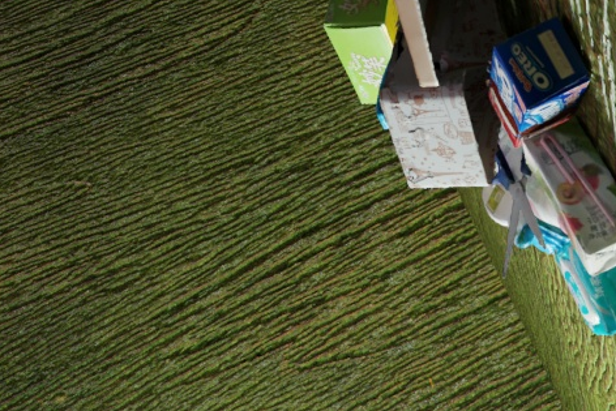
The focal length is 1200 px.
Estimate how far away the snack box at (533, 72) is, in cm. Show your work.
Edge pixels: (497, 108), (585, 62)
Physical size ≈ 8.0 cm
Size in the image = √((585 - 497)² + (108 - 62)²) = 99 px
Depth = focal length × physical size / size in the image = 1200 × 8.0 / 99 = 97.0 cm
